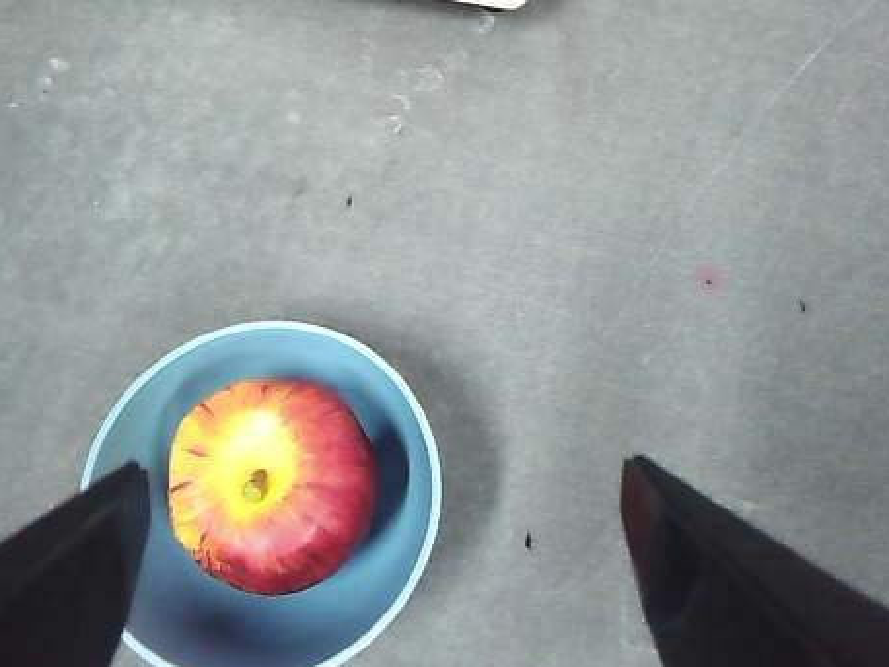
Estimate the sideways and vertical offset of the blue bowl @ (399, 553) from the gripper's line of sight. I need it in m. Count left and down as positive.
(-0.004, 0.126)

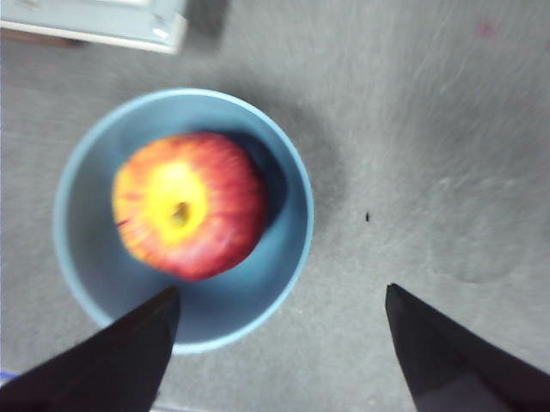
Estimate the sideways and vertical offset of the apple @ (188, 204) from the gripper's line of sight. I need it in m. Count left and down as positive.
(0.042, -0.010)

